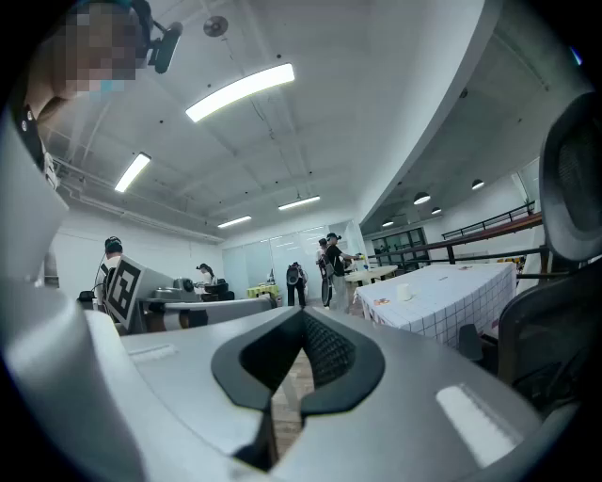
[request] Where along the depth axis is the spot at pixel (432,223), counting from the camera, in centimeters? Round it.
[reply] about 521 cm
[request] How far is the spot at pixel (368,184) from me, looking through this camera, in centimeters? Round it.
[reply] about 310 cm
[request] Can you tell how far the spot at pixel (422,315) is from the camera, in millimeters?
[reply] about 489 mm
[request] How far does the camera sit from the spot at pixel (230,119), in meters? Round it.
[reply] about 2.00 m
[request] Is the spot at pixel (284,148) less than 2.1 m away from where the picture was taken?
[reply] no
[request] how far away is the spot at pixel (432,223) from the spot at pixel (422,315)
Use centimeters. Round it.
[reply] about 724 cm
